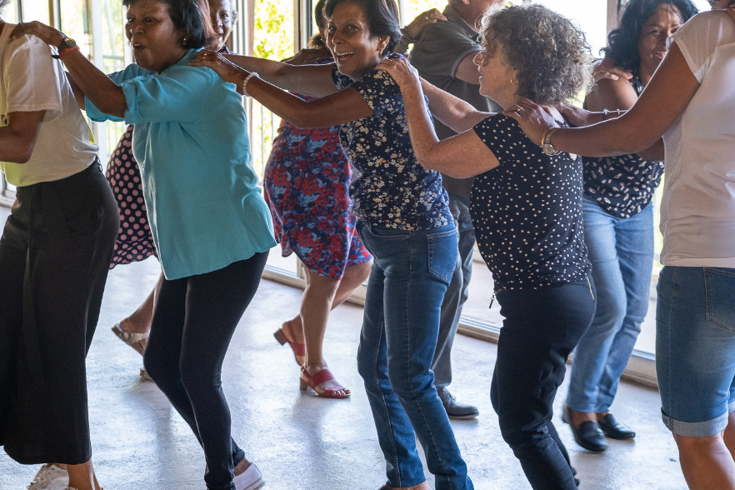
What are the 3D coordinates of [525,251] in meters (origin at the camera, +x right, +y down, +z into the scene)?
(0.39, 0.02, 2.55)

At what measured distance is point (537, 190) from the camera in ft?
8.32

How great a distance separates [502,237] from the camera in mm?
2582

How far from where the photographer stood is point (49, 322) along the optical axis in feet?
9.34

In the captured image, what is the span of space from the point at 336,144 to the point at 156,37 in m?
1.41

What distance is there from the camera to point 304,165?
416cm

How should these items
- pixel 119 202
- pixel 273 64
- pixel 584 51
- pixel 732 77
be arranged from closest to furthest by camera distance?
pixel 732 77, pixel 584 51, pixel 273 64, pixel 119 202

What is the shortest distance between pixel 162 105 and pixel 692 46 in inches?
52.4

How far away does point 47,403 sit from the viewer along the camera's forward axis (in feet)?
9.54

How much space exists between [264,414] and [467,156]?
6.27 ft

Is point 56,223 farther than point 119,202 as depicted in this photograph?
No

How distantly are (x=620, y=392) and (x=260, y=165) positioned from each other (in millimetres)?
3300

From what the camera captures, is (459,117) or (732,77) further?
(459,117)

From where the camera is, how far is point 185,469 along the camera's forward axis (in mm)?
3504

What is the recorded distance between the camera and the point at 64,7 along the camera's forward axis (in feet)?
28.1

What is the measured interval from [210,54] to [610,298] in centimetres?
167

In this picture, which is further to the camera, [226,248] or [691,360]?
[226,248]

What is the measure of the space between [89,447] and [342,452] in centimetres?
101

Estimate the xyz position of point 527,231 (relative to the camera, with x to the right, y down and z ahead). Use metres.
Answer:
(0.40, -0.03, 2.55)

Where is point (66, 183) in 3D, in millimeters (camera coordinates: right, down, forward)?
(-847, -172, 2826)

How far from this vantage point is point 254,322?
18.1ft

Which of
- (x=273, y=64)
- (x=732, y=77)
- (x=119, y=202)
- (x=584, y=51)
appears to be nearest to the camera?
(x=732, y=77)

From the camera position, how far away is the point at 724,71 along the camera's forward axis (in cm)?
222
